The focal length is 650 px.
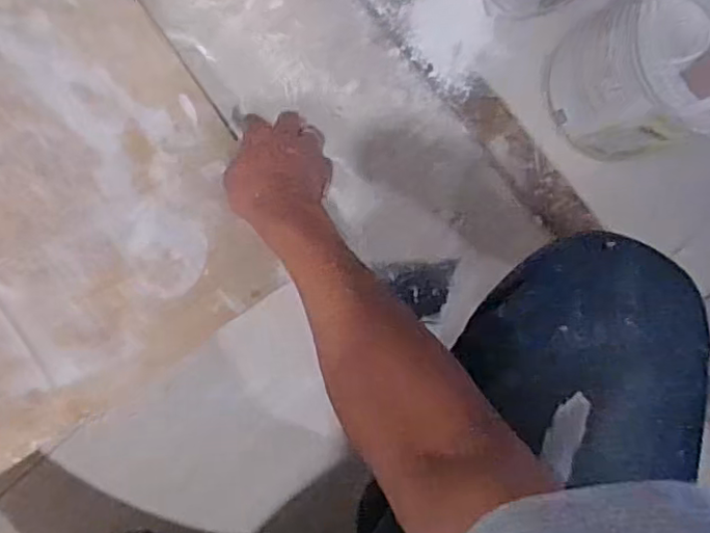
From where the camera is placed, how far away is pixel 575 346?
418 mm

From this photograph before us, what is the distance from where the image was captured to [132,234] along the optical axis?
52.8 cm

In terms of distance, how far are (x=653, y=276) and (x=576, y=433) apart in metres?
0.12

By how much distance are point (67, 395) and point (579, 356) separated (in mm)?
342

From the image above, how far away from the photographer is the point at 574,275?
427 mm

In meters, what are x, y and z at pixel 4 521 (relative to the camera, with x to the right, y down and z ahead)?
(-0.350, 0.254, 0.626)

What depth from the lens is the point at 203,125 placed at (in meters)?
0.62

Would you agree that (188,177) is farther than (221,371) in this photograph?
No

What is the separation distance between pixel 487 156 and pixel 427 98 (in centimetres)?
9.1

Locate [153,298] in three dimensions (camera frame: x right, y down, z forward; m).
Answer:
(-0.163, 0.026, 0.514)

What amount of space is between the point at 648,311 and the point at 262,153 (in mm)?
323

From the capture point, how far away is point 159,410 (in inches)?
26.40

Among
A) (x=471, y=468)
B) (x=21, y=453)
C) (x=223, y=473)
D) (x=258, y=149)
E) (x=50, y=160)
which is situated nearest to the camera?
(x=471, y=468)

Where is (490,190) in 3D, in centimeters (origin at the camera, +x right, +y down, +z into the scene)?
(14.6, -8.2, 72.1)

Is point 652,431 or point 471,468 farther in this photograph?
point 652,431

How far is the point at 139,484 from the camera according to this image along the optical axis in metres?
0.65

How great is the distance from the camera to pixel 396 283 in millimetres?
717

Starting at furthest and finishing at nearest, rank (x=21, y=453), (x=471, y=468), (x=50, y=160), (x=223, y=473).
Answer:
(x=223, y=473)
(x=50, y=160)
(x=21, y=453)
(x=471, y=468)

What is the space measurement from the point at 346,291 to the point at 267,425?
0.972 ft

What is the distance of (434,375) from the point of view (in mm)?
389

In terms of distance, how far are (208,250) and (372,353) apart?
22.3cm

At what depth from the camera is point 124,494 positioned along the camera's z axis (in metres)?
0.65

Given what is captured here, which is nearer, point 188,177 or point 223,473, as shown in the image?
point 188,177
